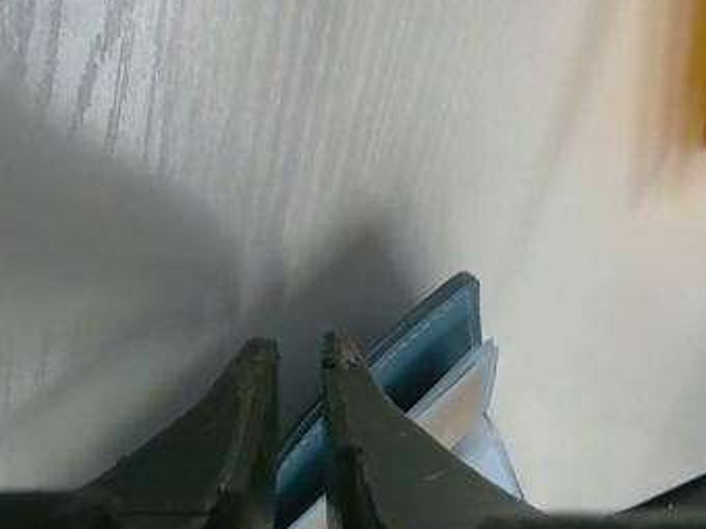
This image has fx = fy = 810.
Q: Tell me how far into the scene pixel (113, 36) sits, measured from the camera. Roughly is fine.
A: 0.12m
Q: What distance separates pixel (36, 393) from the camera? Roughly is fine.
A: 0.14m
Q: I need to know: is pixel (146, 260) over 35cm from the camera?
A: no
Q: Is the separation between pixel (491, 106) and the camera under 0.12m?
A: no
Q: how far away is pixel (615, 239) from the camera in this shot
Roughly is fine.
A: 0.24m
